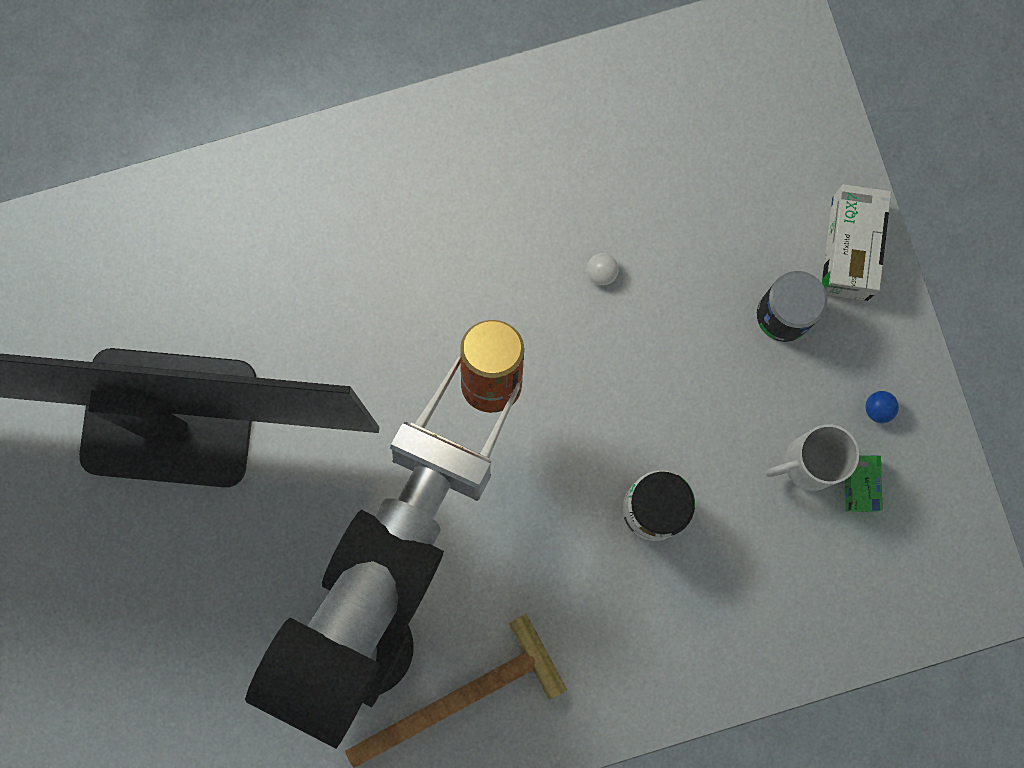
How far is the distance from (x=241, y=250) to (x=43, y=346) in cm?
29.2

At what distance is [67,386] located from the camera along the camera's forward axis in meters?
1.773

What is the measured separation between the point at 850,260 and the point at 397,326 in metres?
0.602

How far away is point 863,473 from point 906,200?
3.425 feet

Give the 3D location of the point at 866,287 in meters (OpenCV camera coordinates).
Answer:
(0.459, -0.125, 2.003)

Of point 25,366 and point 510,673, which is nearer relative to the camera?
point 25,366

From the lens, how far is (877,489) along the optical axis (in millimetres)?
2001

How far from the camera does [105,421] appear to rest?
80.26 inches

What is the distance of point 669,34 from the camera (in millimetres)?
2127

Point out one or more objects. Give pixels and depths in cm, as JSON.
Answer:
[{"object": "ball", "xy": [882, 407], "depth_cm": 200.8}, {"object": "can", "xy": [491, 365], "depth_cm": 177.2}]

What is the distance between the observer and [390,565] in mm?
1680

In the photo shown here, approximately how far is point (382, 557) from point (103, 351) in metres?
0.594

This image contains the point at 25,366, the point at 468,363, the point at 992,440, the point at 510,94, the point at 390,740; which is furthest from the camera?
the point at 992,440

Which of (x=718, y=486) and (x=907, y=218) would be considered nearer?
(x=718, y=486)

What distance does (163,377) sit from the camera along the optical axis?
5.291 ft

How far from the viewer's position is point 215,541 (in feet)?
6.645

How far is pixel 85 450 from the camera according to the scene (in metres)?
2.033

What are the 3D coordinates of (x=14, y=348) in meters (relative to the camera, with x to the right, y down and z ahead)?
(-0.664, -0.047, 2.063)
